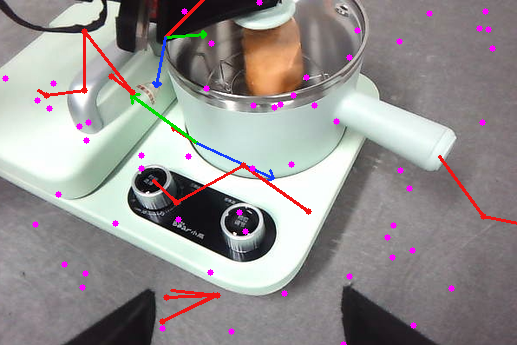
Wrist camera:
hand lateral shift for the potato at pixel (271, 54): 1.9 cm to the right
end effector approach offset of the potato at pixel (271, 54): 21.6 cm
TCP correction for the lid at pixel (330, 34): 7.2 cm to the right; 8.8 cm up
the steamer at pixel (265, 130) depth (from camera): 28.8 cm
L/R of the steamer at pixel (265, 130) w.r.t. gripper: Right
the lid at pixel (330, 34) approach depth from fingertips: 26.4 cm
